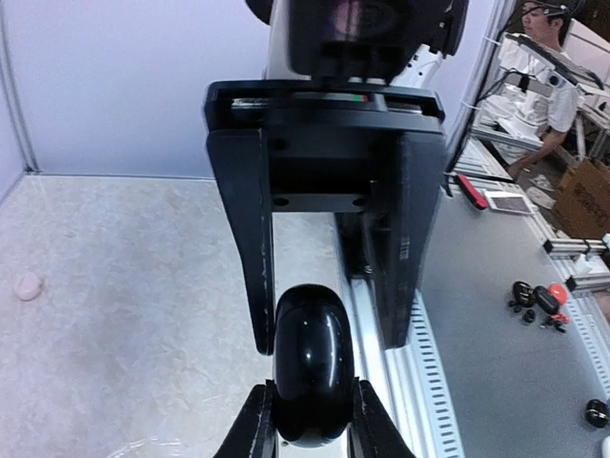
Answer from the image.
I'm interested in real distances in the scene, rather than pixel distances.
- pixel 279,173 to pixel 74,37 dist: 66.0 cm
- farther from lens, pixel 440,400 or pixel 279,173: pixel 440,400
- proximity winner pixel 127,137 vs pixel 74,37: pixel 74,37
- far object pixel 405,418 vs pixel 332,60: pixel 405,418
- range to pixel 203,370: 37.6 cm
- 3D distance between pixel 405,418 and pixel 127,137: 72.7 cm
